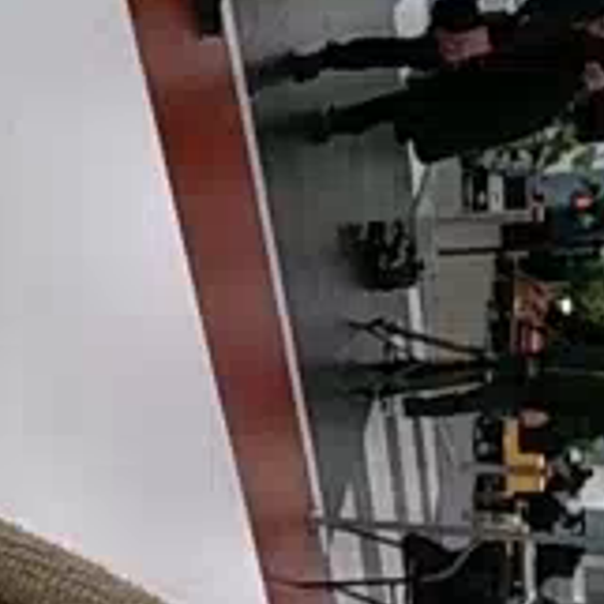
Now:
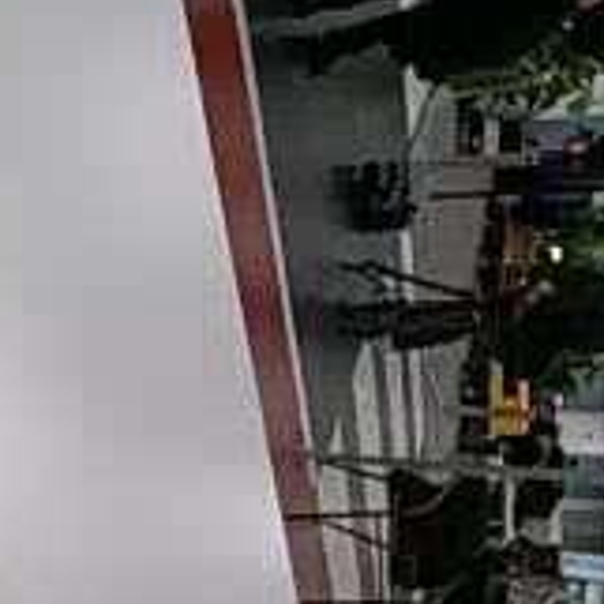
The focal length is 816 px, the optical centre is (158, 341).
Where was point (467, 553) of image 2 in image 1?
out of view
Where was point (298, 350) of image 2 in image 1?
[305, 411]
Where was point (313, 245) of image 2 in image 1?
[319, 304]
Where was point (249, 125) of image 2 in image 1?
[252, 189]
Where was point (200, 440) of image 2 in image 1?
[178, 564]
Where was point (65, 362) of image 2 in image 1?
[13, 506]
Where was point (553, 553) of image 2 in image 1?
out of view
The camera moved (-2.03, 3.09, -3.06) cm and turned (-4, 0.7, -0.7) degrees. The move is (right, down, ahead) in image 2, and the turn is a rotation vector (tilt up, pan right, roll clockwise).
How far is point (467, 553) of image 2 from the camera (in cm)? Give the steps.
Match in image 1: out of view, so can't triangulate
Depth by eye ≈ 331.1 cm
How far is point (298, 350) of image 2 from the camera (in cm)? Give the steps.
Match in image 1: (305, 411)
Lens distortion: small
Without the rotation = (305, 411) rotated by (4, -0.7, 0.7) degrees = (294, 355)
Disparity in y = 355 − 350 = 5 px, too small to triangulate
Depth by eye ≈ 341.4 cm
